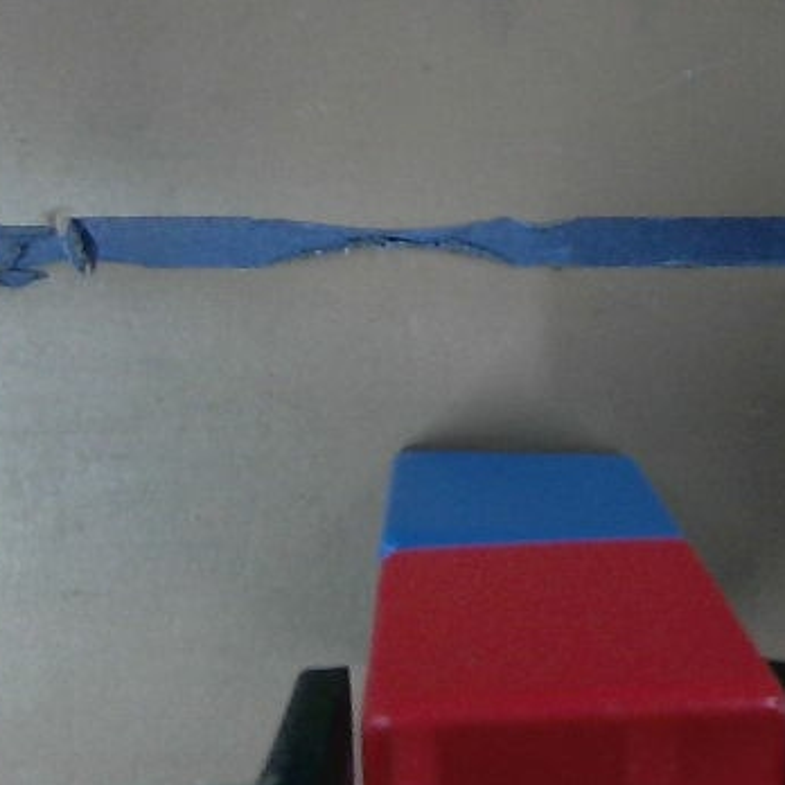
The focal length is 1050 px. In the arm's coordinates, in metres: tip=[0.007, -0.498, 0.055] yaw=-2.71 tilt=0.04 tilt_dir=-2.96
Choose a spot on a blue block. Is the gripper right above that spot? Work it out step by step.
Blue block: pixel (454, 499)
Where the gripper would land: (553, 718)
Error right in the image: about -0.013 m
Error up in the image: about 0.026 m
Image right, in the arm's axes = (cos(yaw), sin(yaw)) = (cos(-2.71), sin(-2.71)) = (-0.908, -0.418)
Image up, in the arm's axes = (-sin(yaw), cos(yaw)) = (0.418, -0.908)
Move = error right * image right + error up * image up = -0.013 * (-0.908, -0.418) + 0.026 * (0.418, -0.908) = (0.023, -0.018) m
New position = tip + move = (0.007, -0.498) + (0.023, -0.018) = (0.030, -0.516) m
Length of the move = sqrt(0.023^2 + (-0.018)^2) = 0.029 m
Lined up (within 0.02 m)? 0.029 >= 0.02, so no
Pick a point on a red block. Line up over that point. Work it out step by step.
Red block: pixel (574, 718)
Where the gripper would land: (553, 718)
Error right in the image: about 0.000 m
Error up in the image: about 0.017 m
Image right, in the arm's axes = (cos(yaw), sin(yaw)) = (cos(-2.71), sin(-2.71)) = (-0.908, -0.418)
Image up, in the arm's axes = (-sin(yaw), cos(yaw)) = (0.418, -0.908)
Move = error right * image right + error up * image up = 0.000 * (-0.908, -0.418) + 0.017 * (0.418, -0.908) = (0.007, -0.015) m
New position = tip + move = (0.007, -0.498) + (0.007, -0.015) = (0.014, -0.513) m
Length of the move = sqrt(0.007^2 + (-0.015)^2) = 0.017 m
Lined up already (within 0.02 m)? 0.017 < 0.02, so yes
